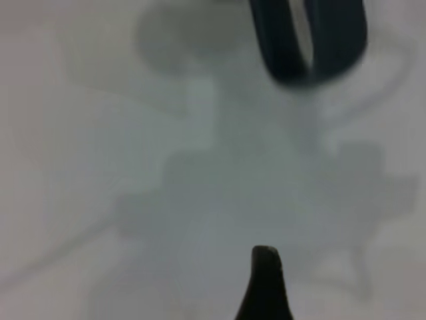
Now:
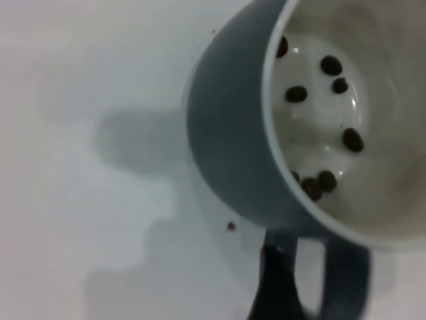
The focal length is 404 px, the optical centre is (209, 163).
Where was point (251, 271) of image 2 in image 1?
out of view
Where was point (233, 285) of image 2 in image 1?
out of view
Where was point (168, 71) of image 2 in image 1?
out of view
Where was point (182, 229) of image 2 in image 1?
out of view
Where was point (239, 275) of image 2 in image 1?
out of view
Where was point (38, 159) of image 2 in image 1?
out of view
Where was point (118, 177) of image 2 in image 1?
out of view
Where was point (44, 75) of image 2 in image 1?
out of view
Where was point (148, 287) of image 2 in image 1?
out of view
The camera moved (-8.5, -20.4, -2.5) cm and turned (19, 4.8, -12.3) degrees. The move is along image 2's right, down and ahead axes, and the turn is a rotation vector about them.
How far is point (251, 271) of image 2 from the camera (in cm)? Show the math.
In image 1: out of view, so can't triangulate
Depth ≈ 20.2 cm
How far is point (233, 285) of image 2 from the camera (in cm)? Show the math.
In image 1: out of view, so can't triangulate
Depth ≈ 20.0 cm
